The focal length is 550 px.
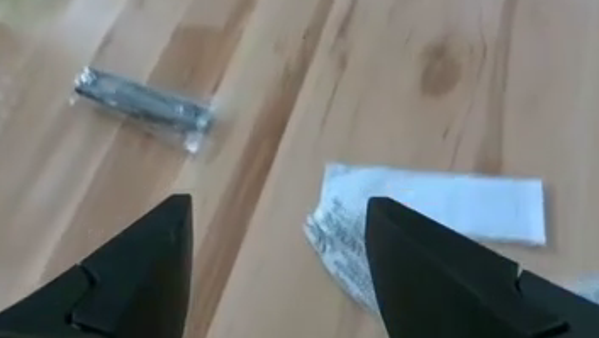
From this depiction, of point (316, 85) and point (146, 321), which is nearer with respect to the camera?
point (146, 321)

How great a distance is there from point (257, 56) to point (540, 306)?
0.825 feet

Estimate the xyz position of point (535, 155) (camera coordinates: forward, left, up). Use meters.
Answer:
(0.255, -0.102, 0.006)

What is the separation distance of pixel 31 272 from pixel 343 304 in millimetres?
145

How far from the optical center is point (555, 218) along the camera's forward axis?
0.24m

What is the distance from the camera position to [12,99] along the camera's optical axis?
12.08 inches

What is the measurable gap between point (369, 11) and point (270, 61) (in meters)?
0.06

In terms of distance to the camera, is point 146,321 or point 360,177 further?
point 360,177

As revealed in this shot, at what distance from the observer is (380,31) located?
0.988 ft

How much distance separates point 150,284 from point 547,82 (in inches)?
9.81

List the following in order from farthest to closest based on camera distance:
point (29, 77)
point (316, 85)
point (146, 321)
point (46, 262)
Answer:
point (29, 77) → point (316, 85) → point (46, 262) → point (146, 321)

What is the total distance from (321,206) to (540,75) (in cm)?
12.4

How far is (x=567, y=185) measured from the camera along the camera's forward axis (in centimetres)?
24.6

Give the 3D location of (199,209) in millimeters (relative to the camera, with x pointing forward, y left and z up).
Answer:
(258, 48, -19)

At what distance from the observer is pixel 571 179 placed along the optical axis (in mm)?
248

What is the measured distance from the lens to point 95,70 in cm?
29.0

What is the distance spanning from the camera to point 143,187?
0.27 metres

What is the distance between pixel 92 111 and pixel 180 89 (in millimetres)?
52

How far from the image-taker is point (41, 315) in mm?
59

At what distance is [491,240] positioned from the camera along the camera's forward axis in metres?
0.24

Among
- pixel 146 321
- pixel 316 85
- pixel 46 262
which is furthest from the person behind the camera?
pixel 316 85

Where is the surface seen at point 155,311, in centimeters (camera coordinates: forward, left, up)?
(7.6, 2.0, -2.0)
